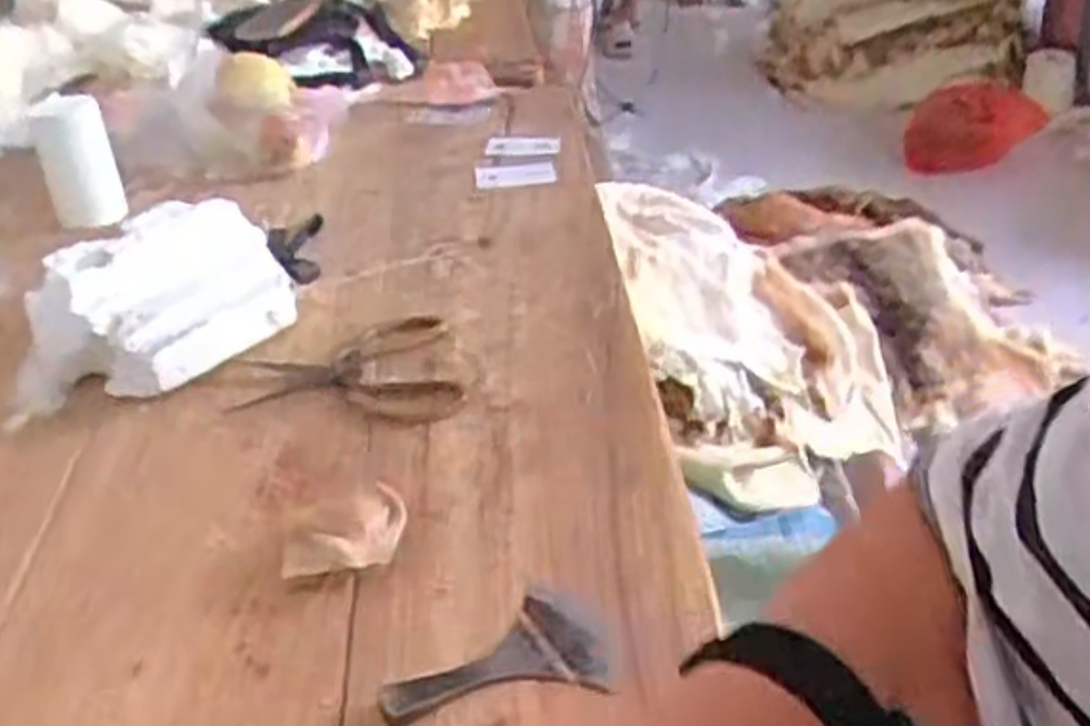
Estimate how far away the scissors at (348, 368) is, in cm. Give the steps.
Opposite edges: (238, 367), (438, 317)
Physical span across the line of sight ~ 16.0 cm
Apparent span = sqrt((438 - 238)**2 + (367 - 317)**2) = 206 px
Focal length ~ 1140 px
Distance = focal length * physical span / apparent span = 1140 * 16.0 / 206 = 88.5 cm
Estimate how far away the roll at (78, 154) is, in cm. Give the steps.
Opposite edges: (58, 95), (97, 229)
Physical span across the line of sight ~ 14.0 cm
Apparent span = sqrt((97 - 58)**2 + (229 - 95)**2) = 140 px
Distance = focal length * physical span / apparent span = 1140 * 14.0 / 140 = 114.0 cm
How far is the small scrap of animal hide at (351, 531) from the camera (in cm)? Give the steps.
Opposite edges: (284, 540), (408, 520)
Physical span across the line of sight ~ 7.9 cm
Apparent span = sqrt((408 - 284)**2 + (540 - 520)**2) = 126 px
Distance = focal length * physical span / apparent span = 1140 * 7.9 / 126 = 71.5 cm
